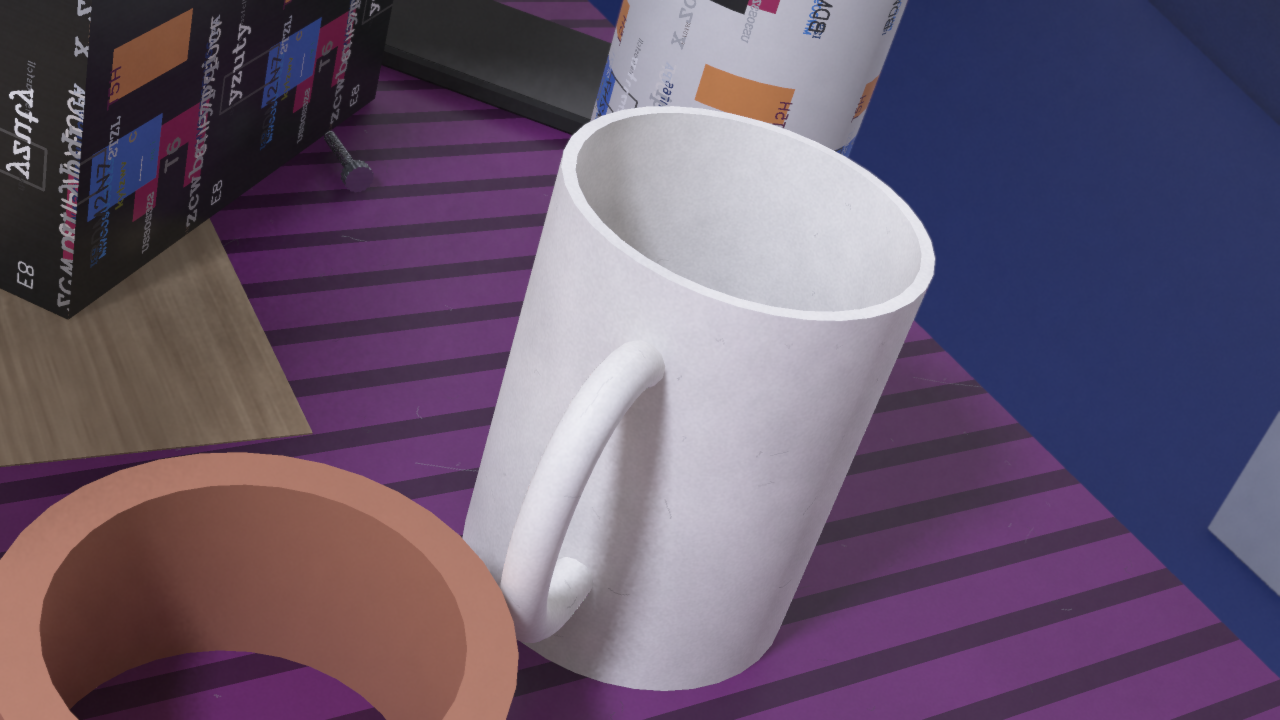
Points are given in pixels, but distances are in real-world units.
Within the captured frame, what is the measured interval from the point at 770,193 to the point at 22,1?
18.1cm

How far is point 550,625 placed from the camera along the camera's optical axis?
13.47 inches

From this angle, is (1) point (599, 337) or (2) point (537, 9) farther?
(2) point (537, 9)

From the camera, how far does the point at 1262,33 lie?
328.1 centimetres

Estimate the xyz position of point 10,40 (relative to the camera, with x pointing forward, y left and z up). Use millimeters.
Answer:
(391, 150, 76)

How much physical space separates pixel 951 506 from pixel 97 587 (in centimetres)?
24.3

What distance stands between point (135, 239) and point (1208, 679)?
310mm

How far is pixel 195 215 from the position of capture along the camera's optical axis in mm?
473

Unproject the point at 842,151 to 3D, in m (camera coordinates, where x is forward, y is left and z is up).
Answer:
(0.512, -0.063, 0.065)

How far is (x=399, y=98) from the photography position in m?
0.57

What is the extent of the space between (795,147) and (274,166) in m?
0.20

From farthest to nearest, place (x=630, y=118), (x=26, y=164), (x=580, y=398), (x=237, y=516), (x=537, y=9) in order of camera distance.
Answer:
(x=537, y=9) > (x=26, y=164) > (x=630, y=118) > (x=237, y=516) > (x=580, y=398)

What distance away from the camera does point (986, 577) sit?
444 mm

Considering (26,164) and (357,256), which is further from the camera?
(357,256)

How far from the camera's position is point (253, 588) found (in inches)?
13.59

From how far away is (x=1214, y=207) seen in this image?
2825 millimetres

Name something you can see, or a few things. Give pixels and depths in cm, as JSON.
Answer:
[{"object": "bolt", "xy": [352, 169], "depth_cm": 51.1}]

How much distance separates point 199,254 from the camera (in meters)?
0.47
